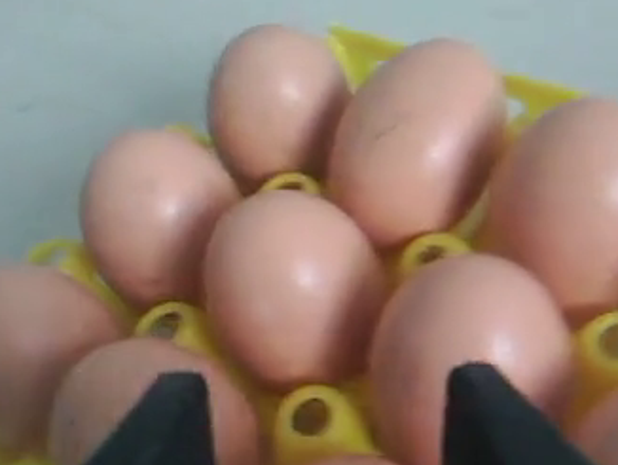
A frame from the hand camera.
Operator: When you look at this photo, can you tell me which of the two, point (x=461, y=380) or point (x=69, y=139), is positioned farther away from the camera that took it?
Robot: point (x=69, y=139)
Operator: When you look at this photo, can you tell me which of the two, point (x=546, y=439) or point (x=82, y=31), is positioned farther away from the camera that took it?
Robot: point (x=82, y=31)
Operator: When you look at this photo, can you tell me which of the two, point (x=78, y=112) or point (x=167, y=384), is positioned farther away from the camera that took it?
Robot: point (x=78, y=112)
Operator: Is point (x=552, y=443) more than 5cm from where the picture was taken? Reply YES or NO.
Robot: YES
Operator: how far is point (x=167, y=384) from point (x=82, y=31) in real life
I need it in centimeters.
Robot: ~33.8cm
